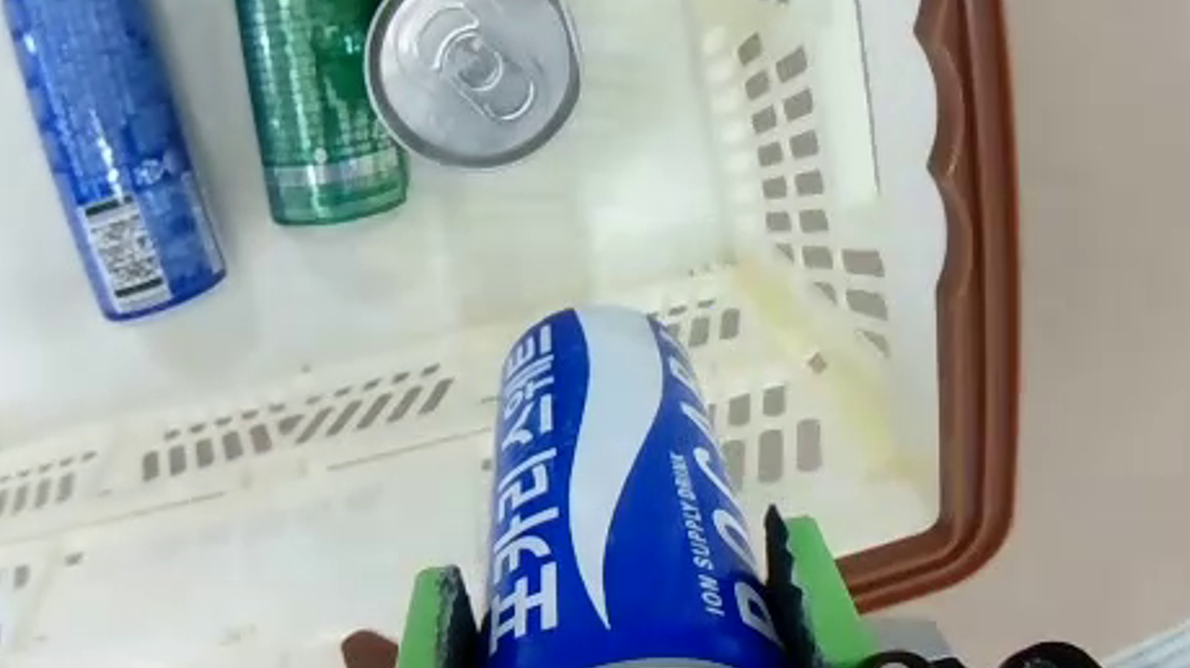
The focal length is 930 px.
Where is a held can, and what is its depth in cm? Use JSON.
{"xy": [616, 542], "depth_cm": 13.2}
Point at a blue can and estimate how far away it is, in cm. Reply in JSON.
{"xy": [115, 128], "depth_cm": 28.0}
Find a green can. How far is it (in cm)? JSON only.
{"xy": [311, 24], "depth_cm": 27.8}
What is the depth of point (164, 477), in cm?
31.5
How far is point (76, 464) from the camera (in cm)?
34.0
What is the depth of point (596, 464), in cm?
14.7
